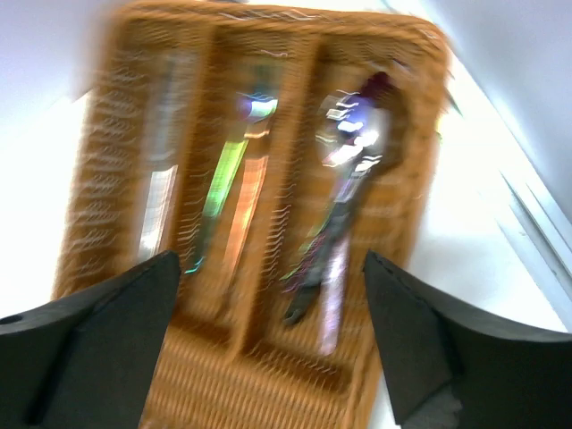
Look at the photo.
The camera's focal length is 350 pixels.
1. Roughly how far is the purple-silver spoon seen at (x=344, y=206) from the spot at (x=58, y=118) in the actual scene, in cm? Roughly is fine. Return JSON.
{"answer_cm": 34}
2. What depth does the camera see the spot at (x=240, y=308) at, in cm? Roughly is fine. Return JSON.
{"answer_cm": 28}
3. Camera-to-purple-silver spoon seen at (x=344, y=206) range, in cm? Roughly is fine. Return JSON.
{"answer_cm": 28}
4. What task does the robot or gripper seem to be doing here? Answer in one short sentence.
It seems to be sorting cutlery into an organizer, or picking some out of it.
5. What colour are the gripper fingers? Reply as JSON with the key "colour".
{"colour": "black"}
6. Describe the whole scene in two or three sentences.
A brown woven-style tray with long compartments sits on a white surface, seen from above and somewhat blurred. Cutlery with differently coloured handles lies in the compartments, including several spoons on the right. Two dark gripper fingers reach in from the bottom of the view.
